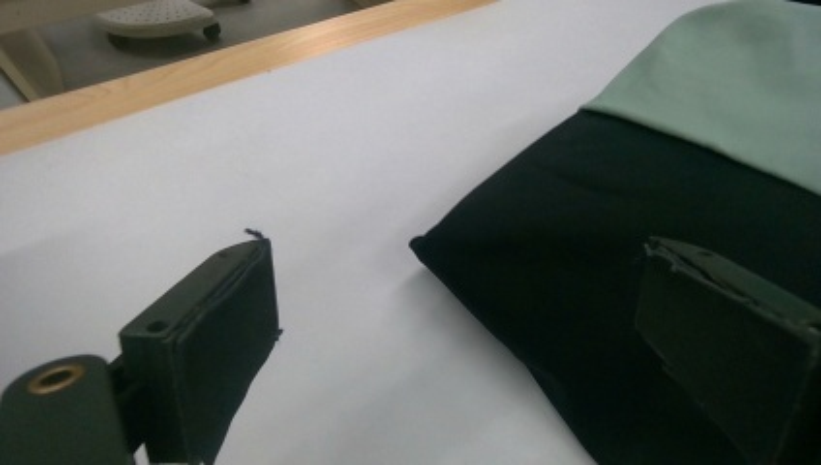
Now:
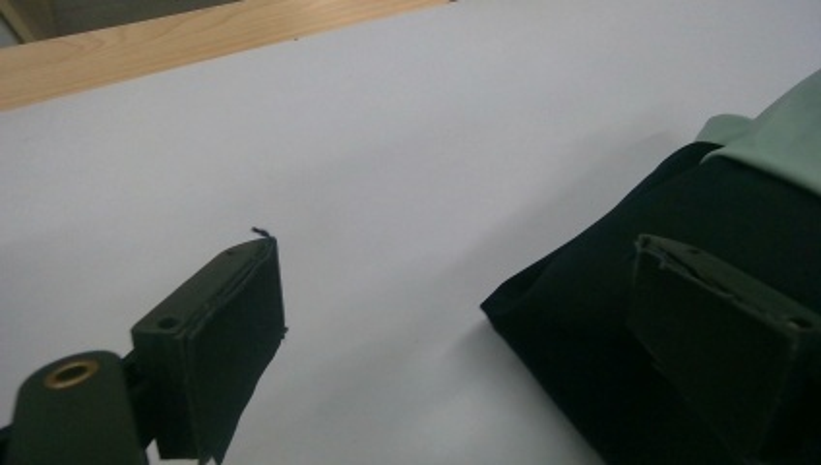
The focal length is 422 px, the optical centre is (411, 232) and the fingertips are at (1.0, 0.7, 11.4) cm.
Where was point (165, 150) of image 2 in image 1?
[163, 164]
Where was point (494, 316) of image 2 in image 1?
[418, 247]
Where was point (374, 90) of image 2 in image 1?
[337, 104]
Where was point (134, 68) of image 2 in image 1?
[137, 108]
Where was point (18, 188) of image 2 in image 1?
[43, 203]
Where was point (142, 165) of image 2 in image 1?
[144, 177]
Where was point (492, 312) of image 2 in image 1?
[417, 245]
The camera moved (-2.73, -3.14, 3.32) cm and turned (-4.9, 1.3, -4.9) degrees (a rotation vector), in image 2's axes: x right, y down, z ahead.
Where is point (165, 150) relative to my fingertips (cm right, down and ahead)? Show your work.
Same point in image 1: (163, 164)
Lens distortion: small
Corrected for the turn = (163, 164) rotated by (4.9, -1.3, 4.9) degrees = (153, 103)
Disparity in y = 103 - 150 = -47 px
Pixels from centre = 103 - 232 = -129 px
Depth = (focal length * move down - pixels from centre * move ahead) / disparity = (422 * (-3.14) - (-129) * 3.32) / (-47) = (-1325.08 - (-428.28)) / (-47) = -896.8 / (-47) = 19.1 cm
Right of the camera = (x - centre x) * depth / focal length = (165 - 411) * 19.1 / 422 = -11.1 cm
Down from the camera = (y - centre y) * depth / focal length = (150 - 232) * 19.1 / 422 = -3.7 cm
From the fingertips = (right, down, depth) - fingertips = (-11.1, -3.7, 19.1) - (1.0, 0.7, 11.4) = (-12.1, -4.4, 7.7) cm
Between the fingers? no
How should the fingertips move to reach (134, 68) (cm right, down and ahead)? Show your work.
Same point in image 1: (137, 108)
Lens distortion: small
Corrected for the turn = (137, 108) rotated by (4.9, -1.3, 4.9) degrees = (128, 41)
Disparity in y = 41 - 68 = -27 px
Pixels from centre = 41 - 232 = -191 px
Depth = (focal length * move down - pixels from centre * move ahead) / disparity = (422 * (-3.14) - (-191) * 3.32) / (-27) = (-1325.08 - (-634.12)) / (-27) = -690.96 / (-27) = 25.6 cm
Right of the camera: about -17.1 cm
Down from the camera: about -10.0 cm
From the fingertips = (right, down, depth) - fingertips = (-17.1, -10.0, 25.6) - (1.0, 0.7, 11.4) = (-18.1, -10.7, 14.2) cm
Between the fingers? no
